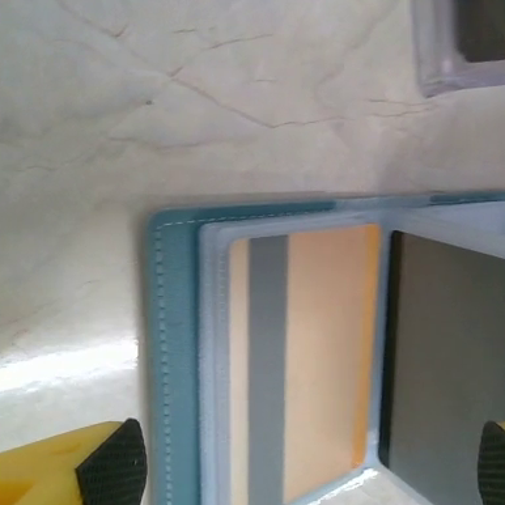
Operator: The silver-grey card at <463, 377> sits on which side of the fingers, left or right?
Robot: Right
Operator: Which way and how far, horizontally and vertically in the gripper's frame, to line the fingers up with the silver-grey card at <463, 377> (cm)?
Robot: 4 centimetres to the right, 2 centimetres down
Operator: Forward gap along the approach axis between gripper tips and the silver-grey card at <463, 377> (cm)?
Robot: 5 centimetres
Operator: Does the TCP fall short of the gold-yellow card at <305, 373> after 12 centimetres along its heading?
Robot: No
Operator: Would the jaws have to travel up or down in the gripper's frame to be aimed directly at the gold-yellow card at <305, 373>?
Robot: Down
